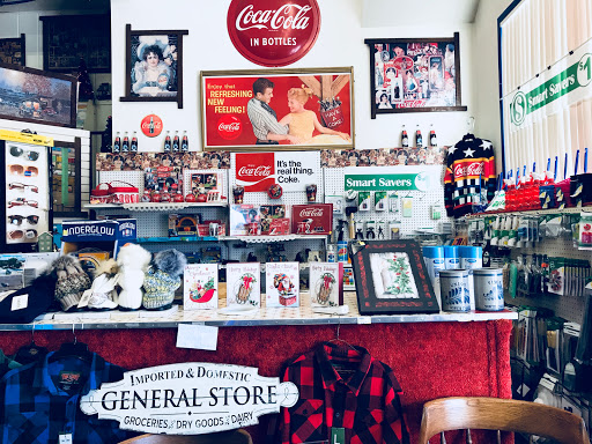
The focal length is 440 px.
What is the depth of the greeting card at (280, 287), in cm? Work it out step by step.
Edges: (282, 262), (282, 306)
Physical size ~ 20.2 cm
Apparent size = 306 - 262 = 44 px
Distance = focal length * physical size / apparent size = 440 * 20.2 / 44 = 202.0 cm
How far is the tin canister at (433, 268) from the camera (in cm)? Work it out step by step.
Edges: (428, 245), (433, 286)
Physical size ~ 18.5 cm
Apparent size = sqrt((433 - 428)**2 + (286 - 245)**2) = 41 px
Distance = focal length * physical size / apparent size = 440 * 18.5 / 41 = 198.5 cm
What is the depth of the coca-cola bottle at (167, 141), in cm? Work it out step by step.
Edges: (167, 130), (167, 152)
Physical size ~ 24.9 cm
Apparent size = 152 - 130 = 22 px
Distance = focal length * physical size / apparent size = 440 * 24.9 / 22 = 498.0 cm
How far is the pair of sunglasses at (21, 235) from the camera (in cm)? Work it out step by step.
Edges: (9, 235), (37, 233)
Physical size ~ 20.4 cm
Apparent size = sqrt((37 - 9)**2 + (235 - 233)**2) = 28 px
Distance = focal length * physical size / apparent size = 440 * 20.4 / 28 = 320.6 cm
